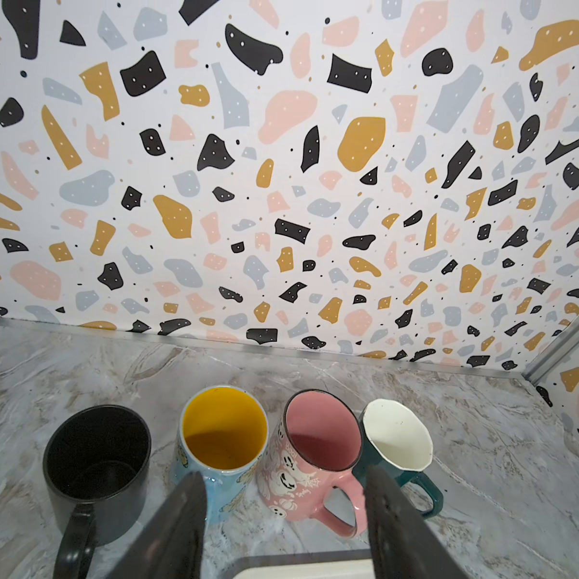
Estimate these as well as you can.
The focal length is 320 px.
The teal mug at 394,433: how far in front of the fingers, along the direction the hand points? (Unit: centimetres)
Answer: 23.1cm
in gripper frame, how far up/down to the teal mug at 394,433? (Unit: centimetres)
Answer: 22.7cm down
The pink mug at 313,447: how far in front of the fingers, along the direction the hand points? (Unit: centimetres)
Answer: 22.3cm
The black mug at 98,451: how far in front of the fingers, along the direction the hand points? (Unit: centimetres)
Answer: 17.5cm
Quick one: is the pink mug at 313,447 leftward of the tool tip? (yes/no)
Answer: no
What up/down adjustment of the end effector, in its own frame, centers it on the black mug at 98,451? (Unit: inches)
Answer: 7.3in down
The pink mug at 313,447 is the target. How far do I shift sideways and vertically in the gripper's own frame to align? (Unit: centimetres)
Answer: 3.7cm right and 23.9cm down
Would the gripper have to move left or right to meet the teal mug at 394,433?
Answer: right
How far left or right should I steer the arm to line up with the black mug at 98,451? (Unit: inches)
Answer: 7.5in left
